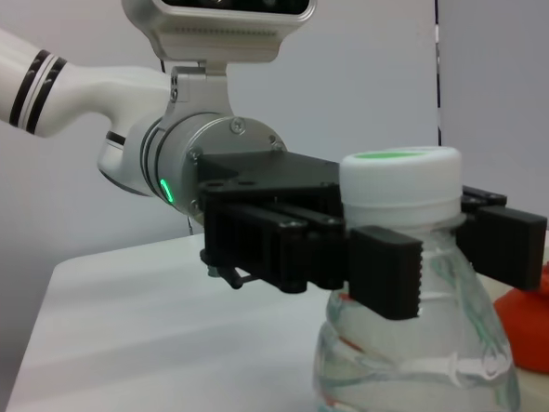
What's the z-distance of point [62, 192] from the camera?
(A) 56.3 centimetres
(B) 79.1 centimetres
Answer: B
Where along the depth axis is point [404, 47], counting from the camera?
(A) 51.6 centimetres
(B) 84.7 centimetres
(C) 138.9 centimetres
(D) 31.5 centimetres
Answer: B
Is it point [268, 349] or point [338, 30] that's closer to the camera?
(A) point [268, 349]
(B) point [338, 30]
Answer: A
